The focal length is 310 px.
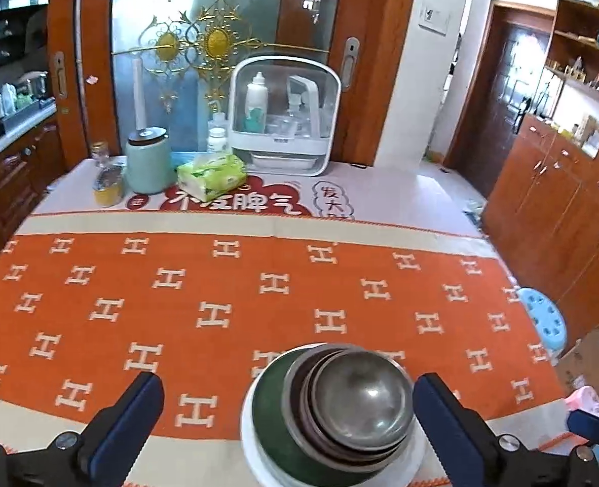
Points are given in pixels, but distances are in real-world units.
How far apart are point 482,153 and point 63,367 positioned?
3.581 metres

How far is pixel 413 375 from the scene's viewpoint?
0.401 m

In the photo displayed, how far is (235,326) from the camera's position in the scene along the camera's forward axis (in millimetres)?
426

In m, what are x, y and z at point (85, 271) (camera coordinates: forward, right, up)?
(0.457, -0.374, -0.037)

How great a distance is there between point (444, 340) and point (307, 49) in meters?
0.762

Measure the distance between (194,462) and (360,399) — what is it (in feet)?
0.651

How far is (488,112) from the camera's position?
104.95 inches

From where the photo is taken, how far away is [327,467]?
233 mm

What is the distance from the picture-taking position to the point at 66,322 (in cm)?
37.3

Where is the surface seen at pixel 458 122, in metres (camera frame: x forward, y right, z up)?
(2.927, 1.722, 1.367)

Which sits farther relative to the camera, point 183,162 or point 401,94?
point 401,94

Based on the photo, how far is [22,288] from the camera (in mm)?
401

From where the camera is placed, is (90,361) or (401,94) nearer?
(90,361)

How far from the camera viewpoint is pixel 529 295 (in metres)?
1.034

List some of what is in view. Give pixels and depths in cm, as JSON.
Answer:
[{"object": "green canister", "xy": [148, 161], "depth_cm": 61.0}, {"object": "dark green dish", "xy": [272, 432], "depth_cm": 26.9}, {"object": "small jar", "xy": [107, 189], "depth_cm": 58.8}, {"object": "white storage box", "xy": [287, 118], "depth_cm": 72.6}, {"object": "tissue pack", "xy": [211, 179], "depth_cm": 63.6}]

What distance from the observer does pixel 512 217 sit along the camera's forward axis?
191.0 cm

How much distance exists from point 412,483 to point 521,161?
7.511ft

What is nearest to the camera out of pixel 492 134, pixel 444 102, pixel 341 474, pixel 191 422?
pixel 341 474
